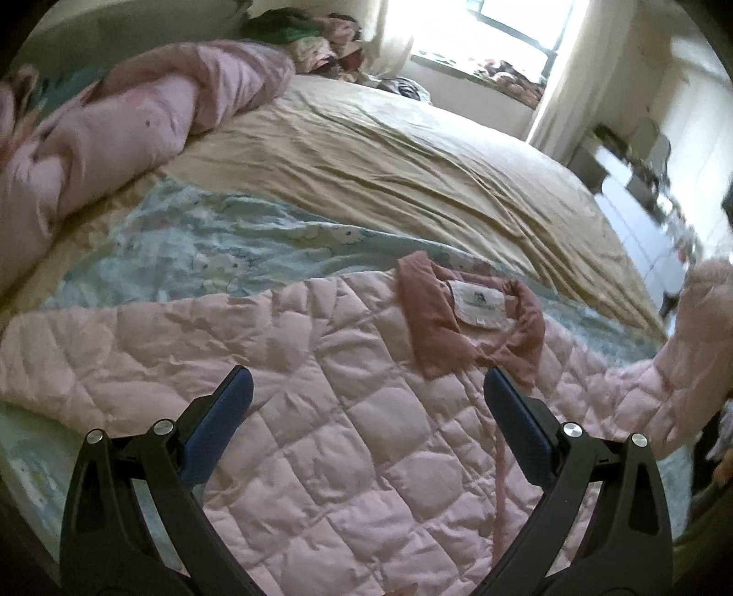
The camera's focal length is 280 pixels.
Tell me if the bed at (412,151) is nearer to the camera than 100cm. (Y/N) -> Y.
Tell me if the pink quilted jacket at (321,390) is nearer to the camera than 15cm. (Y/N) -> N.
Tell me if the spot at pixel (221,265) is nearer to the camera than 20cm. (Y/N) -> N.
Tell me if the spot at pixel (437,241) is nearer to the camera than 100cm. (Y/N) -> Y.
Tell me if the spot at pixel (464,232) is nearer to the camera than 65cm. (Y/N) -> Y.
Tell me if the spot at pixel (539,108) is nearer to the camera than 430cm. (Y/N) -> Y.
